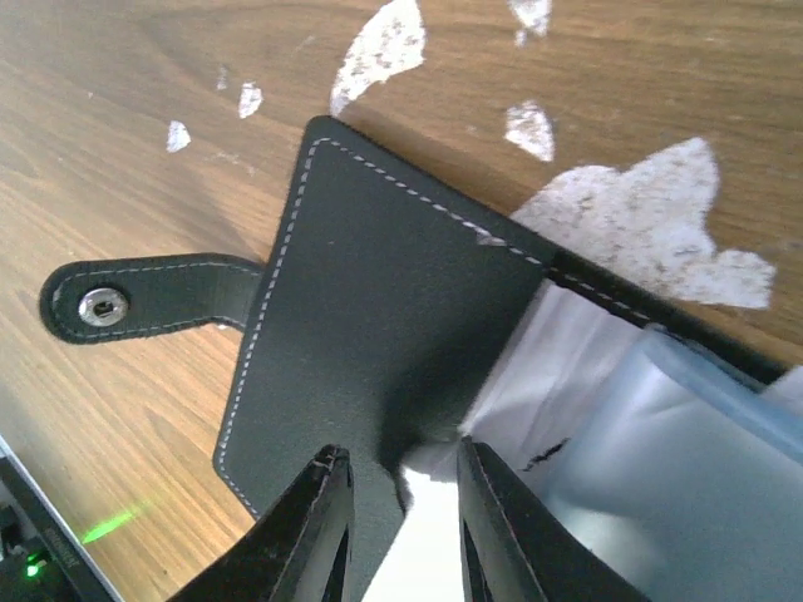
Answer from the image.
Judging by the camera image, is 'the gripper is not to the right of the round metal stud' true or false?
False.
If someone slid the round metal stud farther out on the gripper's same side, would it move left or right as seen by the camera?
Left.
